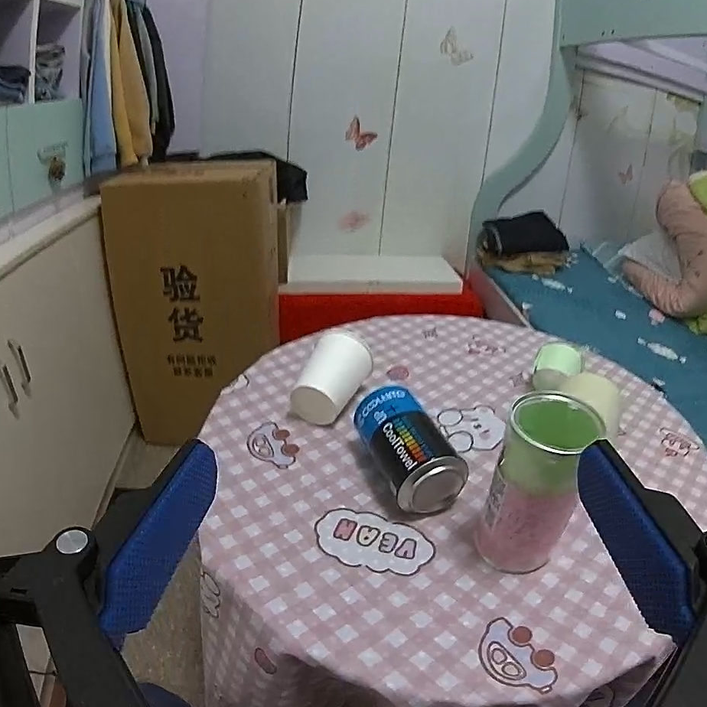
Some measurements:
**Question:** Someone sees this photo directly on a screen. Which half, right or left, should they look at to find the tall jar?
**Answer:** Right.

**Question:** When adding a border on one side to centre the tall jar, which side gets the border, left or right?
**Answer:** Right.

**Question:** Which way should the cardboard box at [190, 235] slide to get closer to the centre of the photo, left or right?
**Answer:** Right.

**Question:** Suppose the image is mirrored across its horizontal midline. Is the cardboard box at [190, 235] then left or right of centre?
**Answer:** Left.

**Question:** Which fits the blank to make this false, farther from or closer to: 'the tall jar is ___ the camera than the white paper cup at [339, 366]'?
**Answer:** Farther from.

